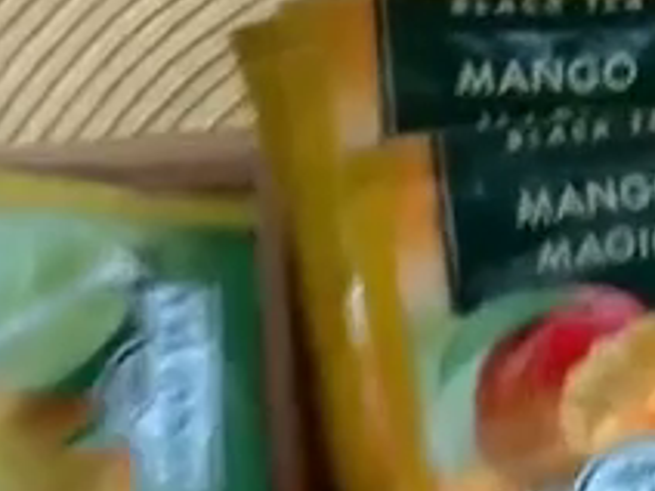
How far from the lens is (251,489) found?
0.468 feet

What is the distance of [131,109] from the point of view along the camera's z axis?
0.22m

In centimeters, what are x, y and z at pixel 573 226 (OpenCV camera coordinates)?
(3.2, -0.2, 12.8)

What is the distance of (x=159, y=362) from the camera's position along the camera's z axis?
149 millimetres

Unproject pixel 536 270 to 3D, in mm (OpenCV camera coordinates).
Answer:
(27, 3, 129)

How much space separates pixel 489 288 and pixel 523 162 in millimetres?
17

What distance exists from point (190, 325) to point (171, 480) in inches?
0.89

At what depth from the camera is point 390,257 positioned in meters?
0.13

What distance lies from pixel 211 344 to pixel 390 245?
0.03m

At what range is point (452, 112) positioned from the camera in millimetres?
130

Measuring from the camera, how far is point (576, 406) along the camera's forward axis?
0.415ft

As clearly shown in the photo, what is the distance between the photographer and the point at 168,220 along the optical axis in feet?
0.49

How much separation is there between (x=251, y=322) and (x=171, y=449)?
22mm

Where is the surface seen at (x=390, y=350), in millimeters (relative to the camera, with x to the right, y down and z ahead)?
(9, 14, 132)

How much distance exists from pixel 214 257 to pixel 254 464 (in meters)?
0.03

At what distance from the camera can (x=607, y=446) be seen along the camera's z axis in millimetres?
125

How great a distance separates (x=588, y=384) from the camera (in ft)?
0.41
